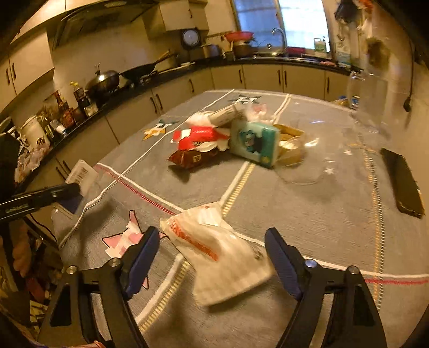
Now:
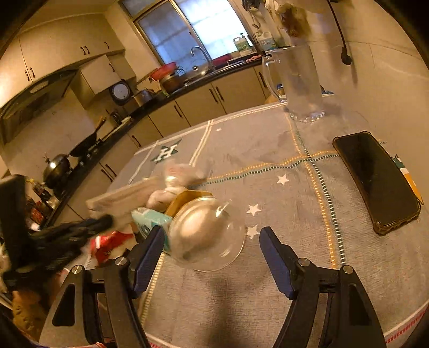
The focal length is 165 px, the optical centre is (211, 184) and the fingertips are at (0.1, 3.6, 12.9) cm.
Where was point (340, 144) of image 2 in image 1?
[385, 154]
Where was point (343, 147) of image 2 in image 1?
[386, 156]
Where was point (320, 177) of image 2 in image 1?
[371, 162]
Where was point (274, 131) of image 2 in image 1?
[342, 124]
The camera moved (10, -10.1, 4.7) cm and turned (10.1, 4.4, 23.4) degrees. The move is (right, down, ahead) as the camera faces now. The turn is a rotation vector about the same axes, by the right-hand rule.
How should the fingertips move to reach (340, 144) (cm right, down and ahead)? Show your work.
Match in image 1: (385, 154)
Lens distortion: too large to triangulate
Estimated depth ≈ 17.8 cm
Right of the camera ≈ 18.7 cm
Down from the camera ≈ -5.7 cm
From the fingertips = (right, down, depth) − fingertips = (18.7, -5.7, 17.8) − (0.1, 3.6, 12.9) = (18.6, -9.3, 4.9) cm
If I closed now, would that point be between the fingertips? no
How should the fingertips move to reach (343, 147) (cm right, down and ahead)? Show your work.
Match in image 1: (386, 156)
Lens distortion: too large to triangulate
Estimated depth ≈ 17.3 cm
Right of the camera ≈ 18.7 cm
Down from the camera ≈ -5.2 cm
From the fingertips = (right, down, depth) − fingertips = (18.7, -5.2, 17.3) − (0.1, 3.6, 12.9) = (18.6, -8.8, 4.4) cm
If I closed now, would that point be between the fingertips? no
